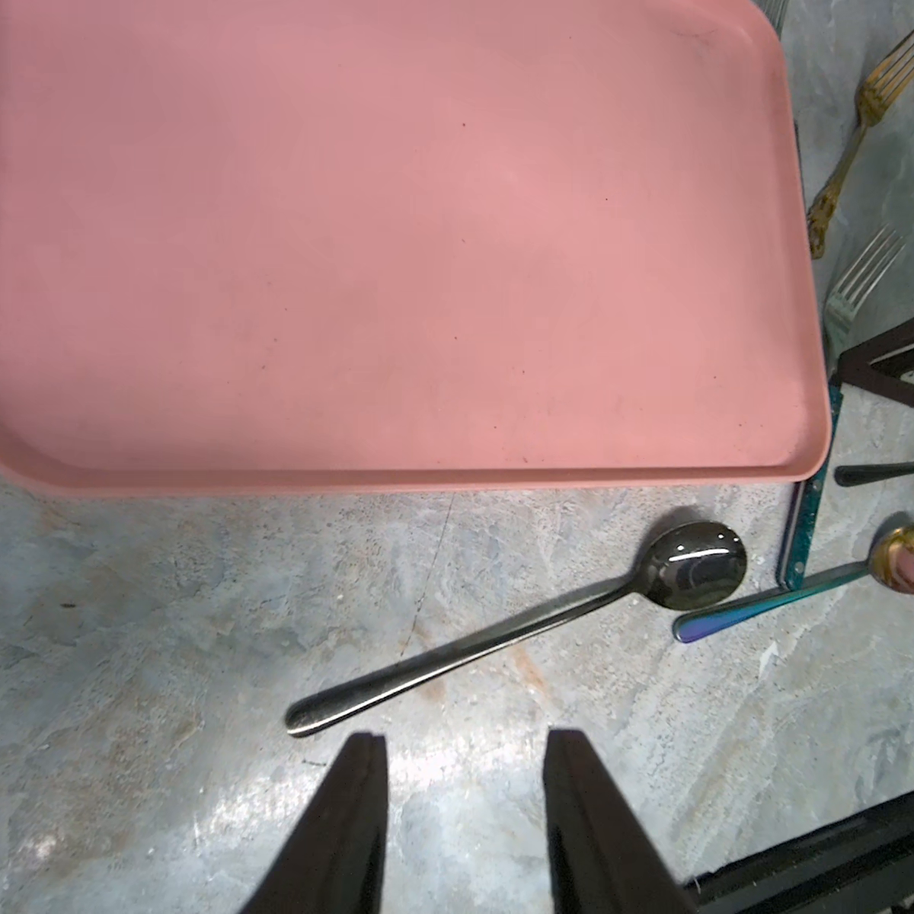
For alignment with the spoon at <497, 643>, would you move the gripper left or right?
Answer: Right, judging by the image.
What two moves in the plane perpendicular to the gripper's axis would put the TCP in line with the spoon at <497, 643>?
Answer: Move 1.1 centimetres right and 6.3 centimetres down.
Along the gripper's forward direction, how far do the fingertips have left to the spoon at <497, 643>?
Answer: 8.7 centimetres forward.
